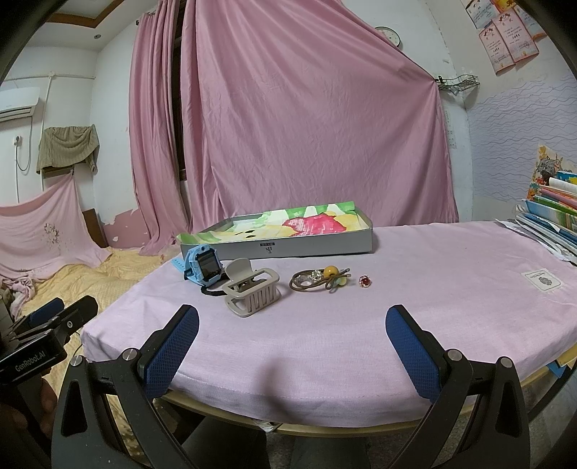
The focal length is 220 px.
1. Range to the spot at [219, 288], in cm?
28.3 centimetres.
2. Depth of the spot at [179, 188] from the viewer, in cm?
144.4 centimetres.
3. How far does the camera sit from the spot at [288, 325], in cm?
19.8 centimetres.
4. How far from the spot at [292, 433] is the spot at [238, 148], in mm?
1232 millimetres.
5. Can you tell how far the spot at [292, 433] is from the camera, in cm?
12.9 centimetres.
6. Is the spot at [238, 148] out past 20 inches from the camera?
Yes.
